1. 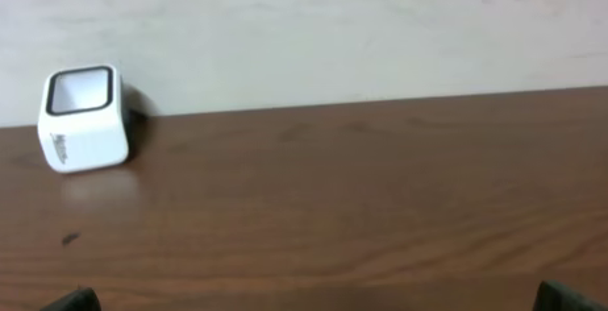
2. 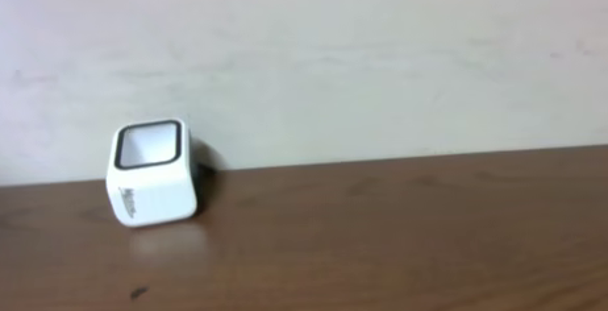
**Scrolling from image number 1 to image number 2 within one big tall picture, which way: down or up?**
up

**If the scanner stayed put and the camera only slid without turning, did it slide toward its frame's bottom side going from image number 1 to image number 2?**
no

